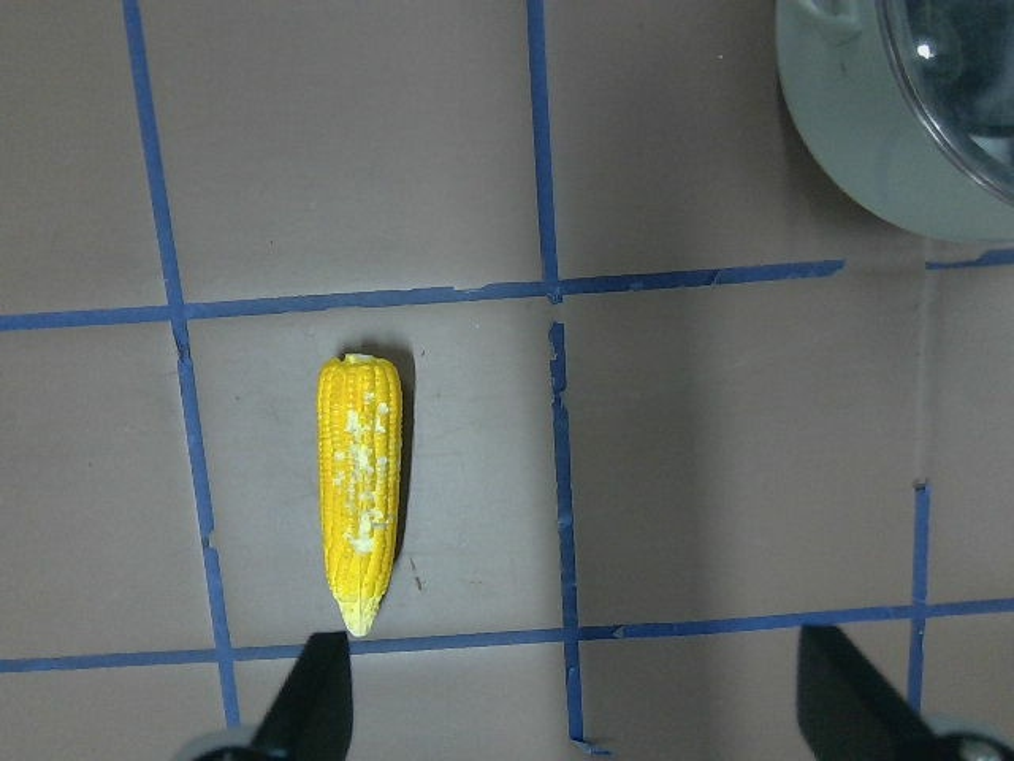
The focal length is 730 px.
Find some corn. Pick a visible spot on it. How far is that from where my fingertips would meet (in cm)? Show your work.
Where the fingertips would meet: at (568, 647), depth ~ 16.0 cm
Corn: at (360, 387), depth ~ 43.5 cm
Ahead = object depth - fingertip depth = 43.5 - 16.0 = 27.5 cm
Right of the fingertips ~ -10.2 cm
Down from the fingertips ~ -5.5 cm
Distance = sqrt(ahead**2 + right**2 + down**2) = sqrt(27.5**2 + (-10.2)**2 + (-5.5)**2) = 29.8 cm
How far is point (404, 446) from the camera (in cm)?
48.7
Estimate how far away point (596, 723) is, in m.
0.523
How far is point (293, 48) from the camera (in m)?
0.441
